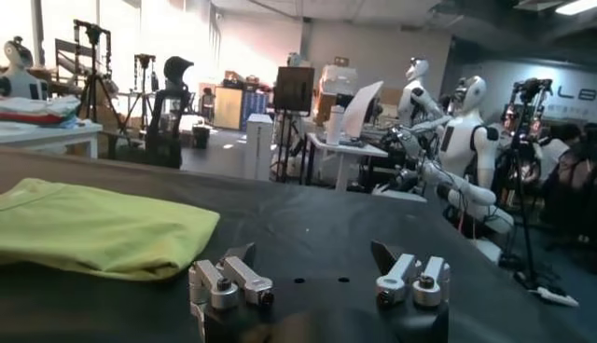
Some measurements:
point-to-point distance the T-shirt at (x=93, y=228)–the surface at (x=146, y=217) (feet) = 0.2
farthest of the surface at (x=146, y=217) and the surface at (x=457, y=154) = surface at (x=457, y=154)
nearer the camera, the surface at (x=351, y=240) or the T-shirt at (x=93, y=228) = T-shirt at (x=93, y=228)
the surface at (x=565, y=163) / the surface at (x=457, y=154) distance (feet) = 4.4
